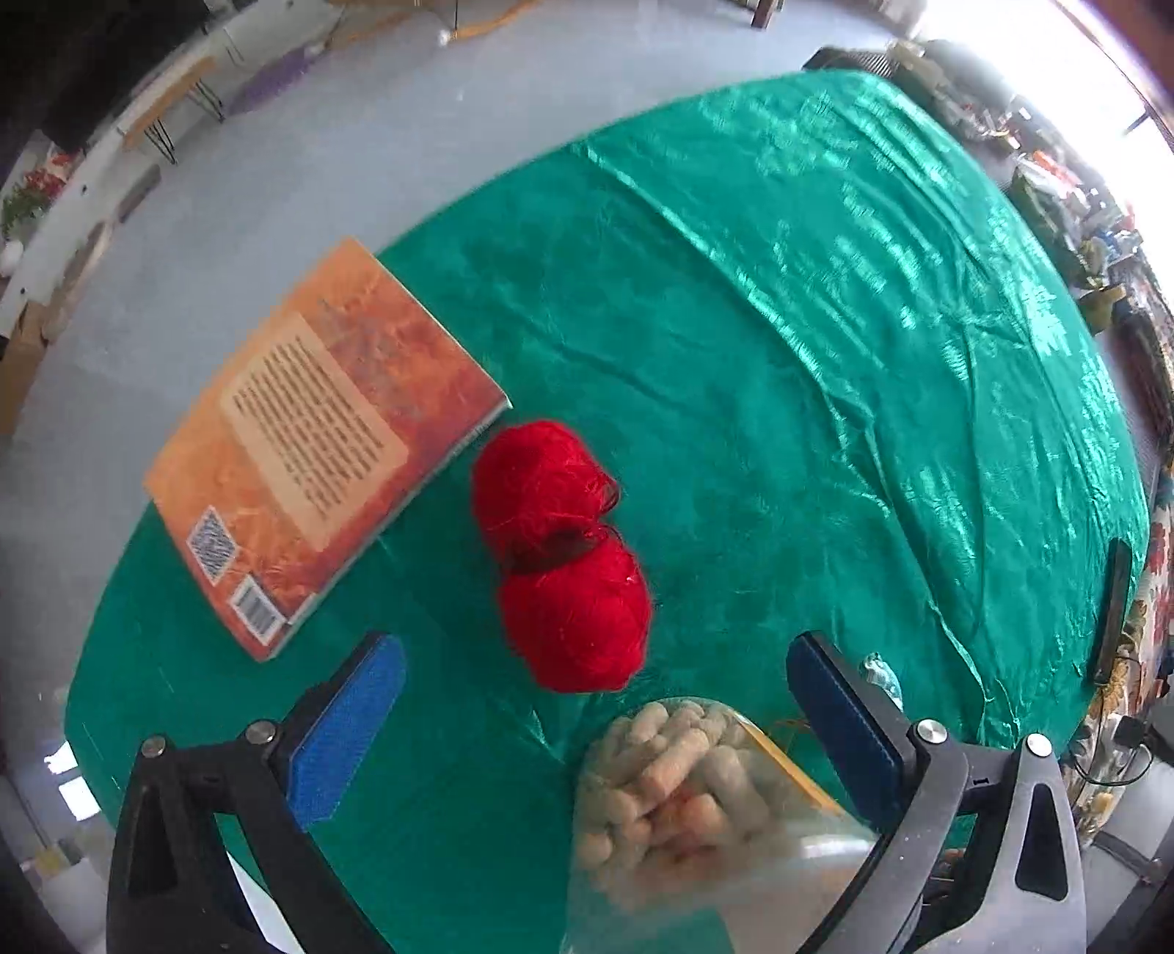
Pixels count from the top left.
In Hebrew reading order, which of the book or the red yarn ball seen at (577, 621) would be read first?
the red yarn ball

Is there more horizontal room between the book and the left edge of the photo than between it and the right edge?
no

